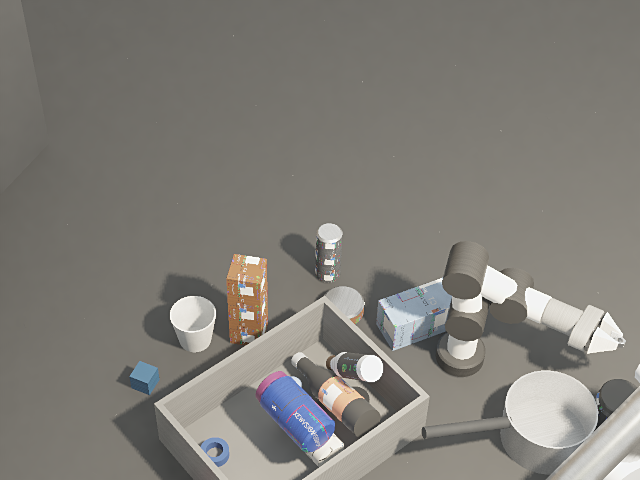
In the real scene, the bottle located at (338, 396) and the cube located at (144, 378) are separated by 0.38 meters, point to point.
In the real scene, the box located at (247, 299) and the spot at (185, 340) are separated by 0.16 meters, point to point.
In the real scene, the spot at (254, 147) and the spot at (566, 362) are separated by 0.87 meters, point to point.
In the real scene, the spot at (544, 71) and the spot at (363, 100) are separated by 0.46 meters, point to point.
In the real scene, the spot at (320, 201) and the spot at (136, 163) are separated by 0.43 meters, point to point.
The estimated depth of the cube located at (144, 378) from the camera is 2.38 meters.
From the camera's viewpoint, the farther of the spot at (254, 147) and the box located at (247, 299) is the spot at (254, 147).
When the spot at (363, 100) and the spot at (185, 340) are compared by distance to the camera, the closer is the spot at (185, 340).
